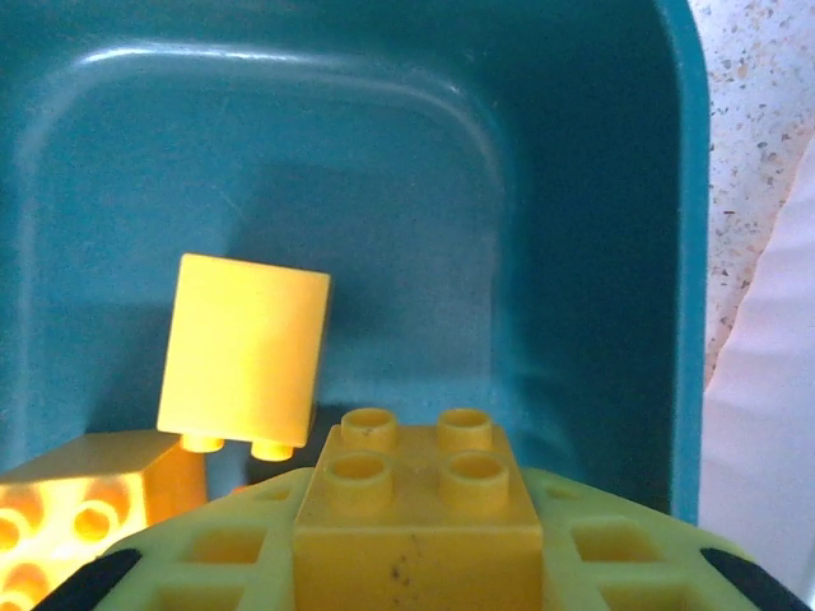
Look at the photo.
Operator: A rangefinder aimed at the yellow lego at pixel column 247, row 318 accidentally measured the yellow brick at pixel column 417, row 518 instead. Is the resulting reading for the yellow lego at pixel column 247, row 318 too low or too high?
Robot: Too low.
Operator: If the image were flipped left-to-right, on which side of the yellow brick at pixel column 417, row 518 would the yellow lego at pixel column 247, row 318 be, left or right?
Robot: Right.
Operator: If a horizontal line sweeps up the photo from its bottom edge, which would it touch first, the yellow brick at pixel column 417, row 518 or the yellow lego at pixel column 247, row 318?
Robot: The yellow brick.
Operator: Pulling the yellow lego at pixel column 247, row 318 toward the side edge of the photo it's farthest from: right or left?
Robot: Right.
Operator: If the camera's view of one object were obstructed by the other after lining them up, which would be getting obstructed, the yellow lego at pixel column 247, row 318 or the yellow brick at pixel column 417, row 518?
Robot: The yellow lego.
